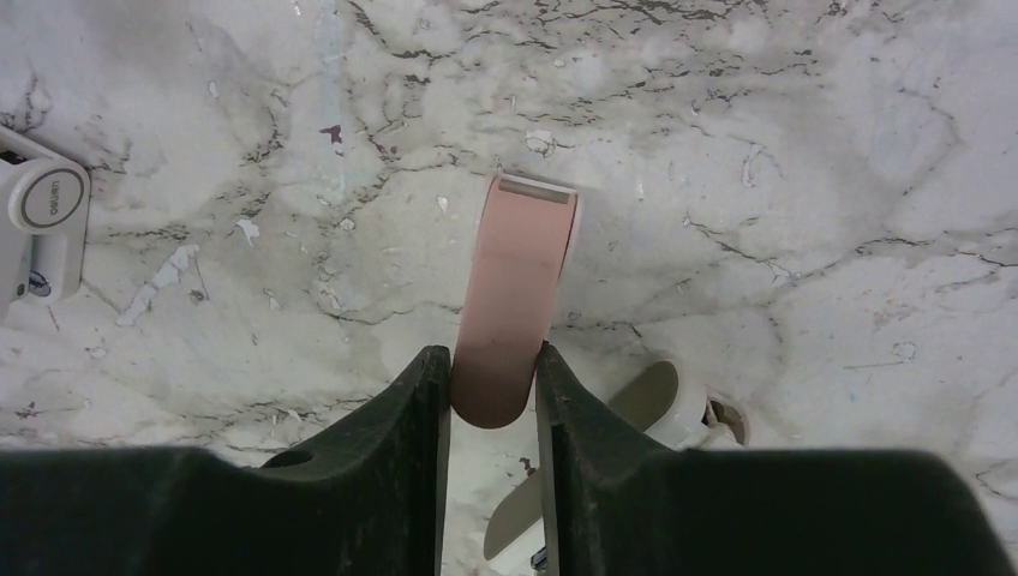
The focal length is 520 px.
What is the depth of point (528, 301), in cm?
13.2
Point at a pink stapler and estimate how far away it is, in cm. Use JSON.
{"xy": [514, 288], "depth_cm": 13.2}
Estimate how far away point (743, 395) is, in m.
0.175
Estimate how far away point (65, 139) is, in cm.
16.8
